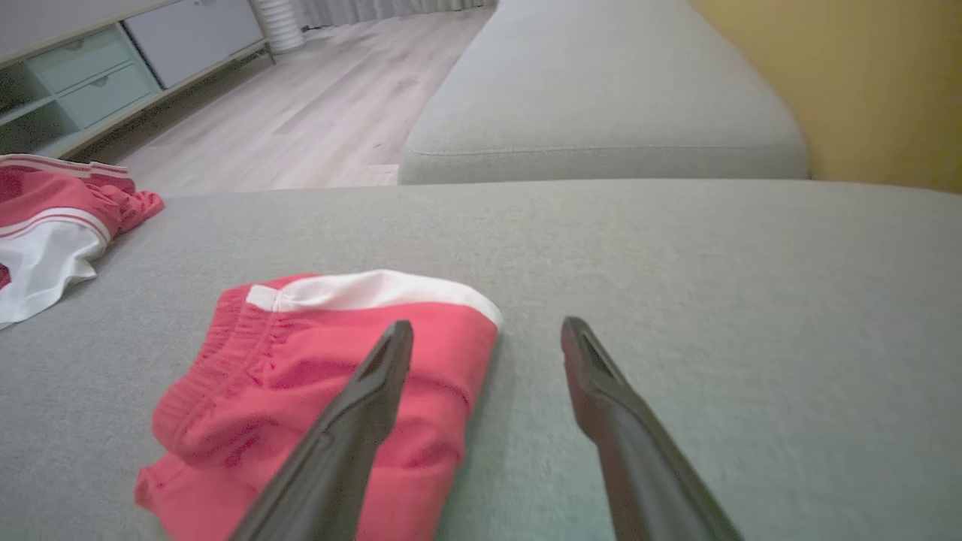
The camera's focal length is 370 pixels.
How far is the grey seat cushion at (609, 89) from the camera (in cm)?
55.6
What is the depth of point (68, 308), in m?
0.31
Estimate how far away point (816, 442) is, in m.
0.16
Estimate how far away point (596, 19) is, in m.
0.77
